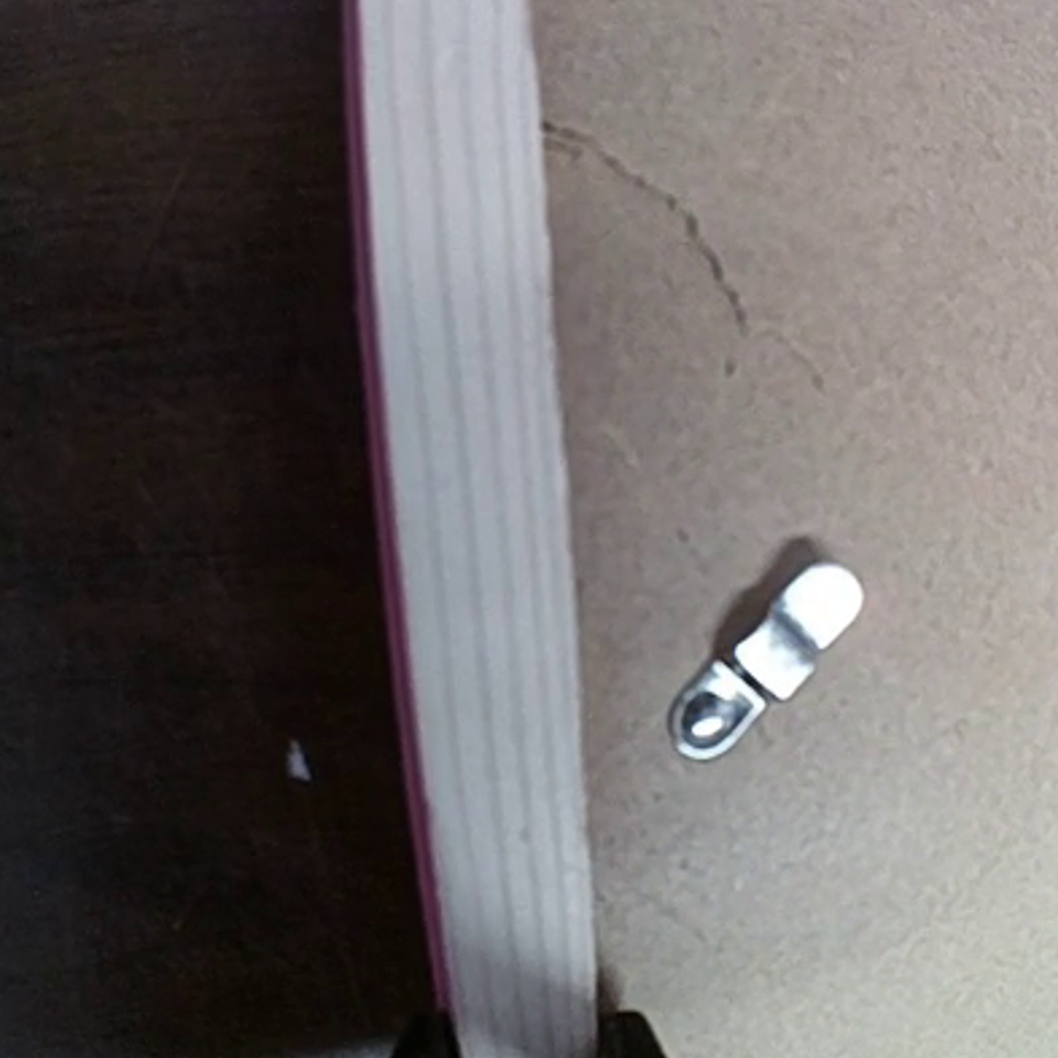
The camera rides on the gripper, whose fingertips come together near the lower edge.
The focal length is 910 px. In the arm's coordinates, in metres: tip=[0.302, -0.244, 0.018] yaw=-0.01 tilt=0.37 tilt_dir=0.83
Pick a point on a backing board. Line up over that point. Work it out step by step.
Backing board: pixel (981, 316)
Spot straight below the gripper: (527, 1053)
Offset right in the image ≈ 0.059 m
Offset up in the image ≈ 0.085 m
Image right, in the arm's axes = (cos(yaw), sin(yaw)) = (cos(-0.01), sin(-0.01)) = (1.000, -0.010)
Image up, in the arm's axes = (-sin(yaw), cos(yaw)) = (0.010, 1.000)
Move = offset right · image right + offset up · image up = 0.059 · (1.000, -0.010) + 0.085 · (0.010, 1.000) = (0.060, 0.084) m
Goal = tip + move = (0.302, -0.244) + (0.060, 0.084) = (0.362, -0.160) m
Distance to move = √(0.060² + 0.084²) = 0.103 m
Lined up before moving (within 0.02 m)? 0.103 ≥ 0.02, so no
